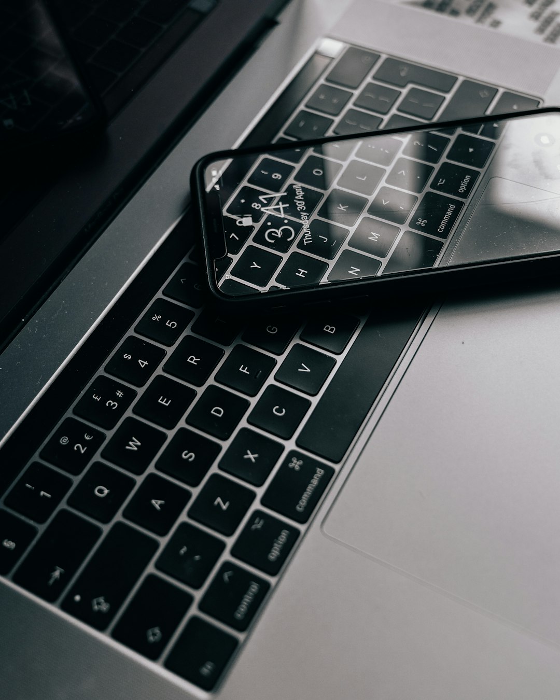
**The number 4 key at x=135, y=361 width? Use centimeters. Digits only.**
1.6

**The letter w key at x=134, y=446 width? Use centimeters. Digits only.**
1.6

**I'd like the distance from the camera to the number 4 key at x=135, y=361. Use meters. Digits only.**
0.317

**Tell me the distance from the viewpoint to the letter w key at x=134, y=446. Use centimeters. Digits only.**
30.2

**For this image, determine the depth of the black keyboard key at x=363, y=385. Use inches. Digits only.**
12.3

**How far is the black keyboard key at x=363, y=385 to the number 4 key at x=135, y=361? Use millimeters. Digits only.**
76

